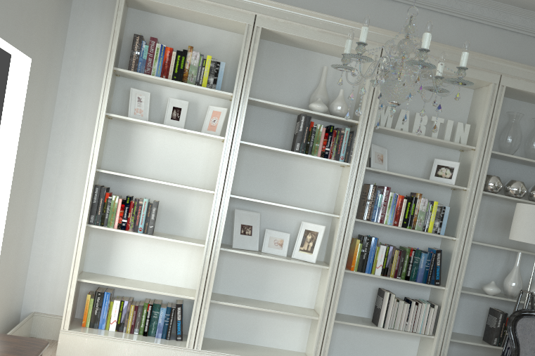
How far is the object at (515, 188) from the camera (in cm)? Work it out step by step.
Opposite edges: (503, 189), (527, 189)
Actual size ≈ 19.2 cm
Apparent size = 527 - 503 = 24 px
Focal length ≈ 620 px
Distance = focal length × actual size / apparent size = 620 × 19.2 / 24 = 496.0 cm
